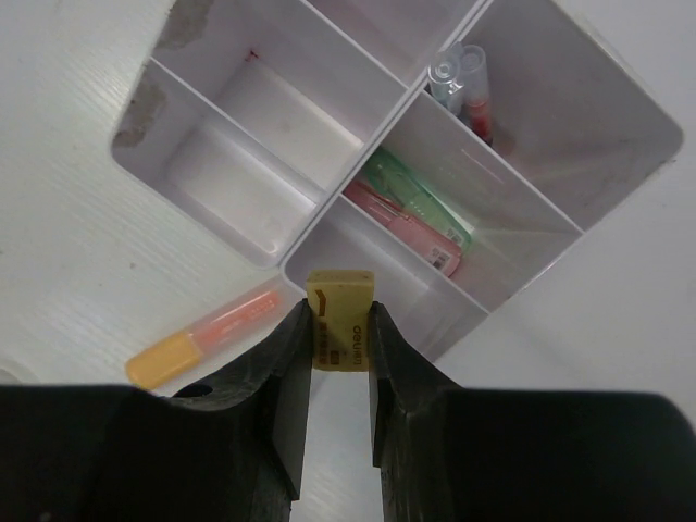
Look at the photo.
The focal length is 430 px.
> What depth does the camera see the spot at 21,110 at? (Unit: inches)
9.7
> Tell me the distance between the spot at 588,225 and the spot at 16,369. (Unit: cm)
32.8
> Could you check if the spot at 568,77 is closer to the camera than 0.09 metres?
No.
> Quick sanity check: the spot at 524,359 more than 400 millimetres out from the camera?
No.
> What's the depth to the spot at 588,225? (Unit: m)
0.182
